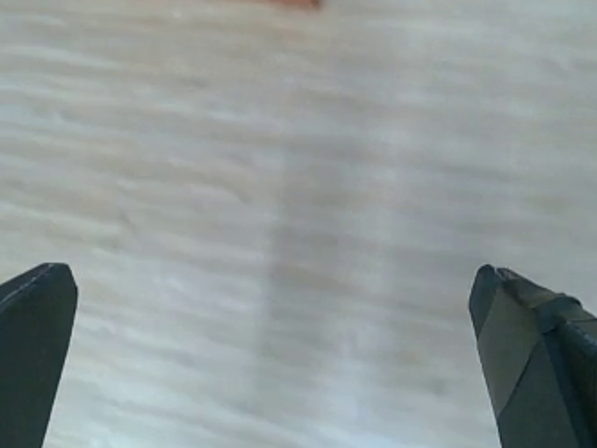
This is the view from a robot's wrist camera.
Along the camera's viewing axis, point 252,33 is 11.3 in out.
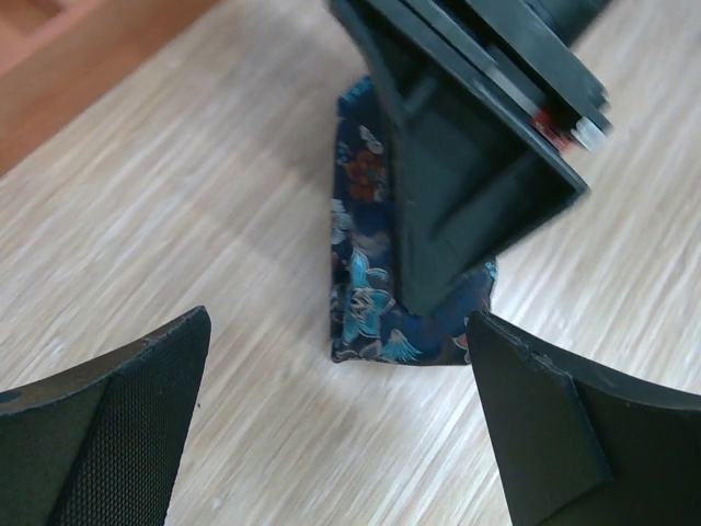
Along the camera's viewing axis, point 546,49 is 4.9 in out.
